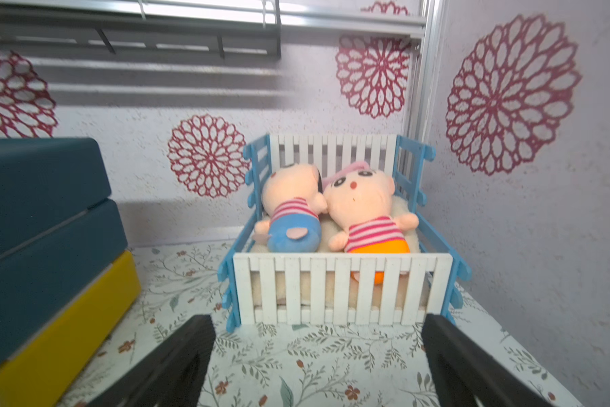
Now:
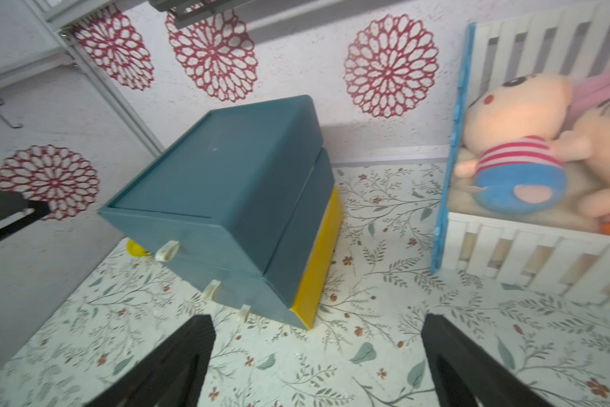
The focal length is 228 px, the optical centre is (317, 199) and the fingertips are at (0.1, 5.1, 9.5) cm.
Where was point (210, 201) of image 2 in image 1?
out of view
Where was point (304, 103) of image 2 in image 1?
[84, 140]
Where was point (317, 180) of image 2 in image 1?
[91, 229]
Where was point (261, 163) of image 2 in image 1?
out of view
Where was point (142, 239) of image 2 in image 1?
out of view
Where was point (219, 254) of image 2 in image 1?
out of view
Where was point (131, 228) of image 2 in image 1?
out of view
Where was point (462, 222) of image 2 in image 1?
[244, 258]
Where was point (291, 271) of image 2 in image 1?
out of view
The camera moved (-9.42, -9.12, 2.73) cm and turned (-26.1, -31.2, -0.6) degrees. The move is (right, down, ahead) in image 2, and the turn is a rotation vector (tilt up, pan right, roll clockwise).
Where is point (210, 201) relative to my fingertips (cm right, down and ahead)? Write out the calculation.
Match in image 1: out of view, so can't triangulate
Depth by eye: about 20.7 cm
Right of the camera = (x - centre x) * depth / focal length = (210 - 317) * 20.7 / 228 = -9.7 cm
Down from the camera = (y - centre y) * depth / focal length = (201 - 199) * 20.7 / 228 = 0.2 cm
From the fingertips = (right, down, depth) - fingertips = (-9.7, 0.2, 20.7) - (0.1, 5.1, 9.5) = (-9.8, -4.9, 11.2) cm
Would the fingertips close on that exact spot? no
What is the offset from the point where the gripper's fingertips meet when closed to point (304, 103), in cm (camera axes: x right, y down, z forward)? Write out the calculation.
Match in image 1: (84, 140)
Lens distortion: small
Corrected for the turn = (84, 140) rotated by (26.1, 31.2, 0.6) degrees = (238, 45)
Shift in x = 238 - 304 = -66 px
Pixels from centre = 238 - 317 = -79 px
Depth = (focal length * move right - pixels from centre * move ahead) / shift = (228 * (-9.42) - (-79) * 2.73) / (-66) = (-2147.76 - (-215.67)) / (-66) = -1932.09 / (-66) = 29.3 cm
Right of the camera: about -1.7 cm
Down from the camera: about -11.4 cm
From the fingertips = (right, down, depth) - fingertips = (-1.7, -11.4, 29.3) - (0.1, 5.1, 9.5) = (-1.8, -16.5, 19.8) cm
Would the fingertips close on that exact spot? no
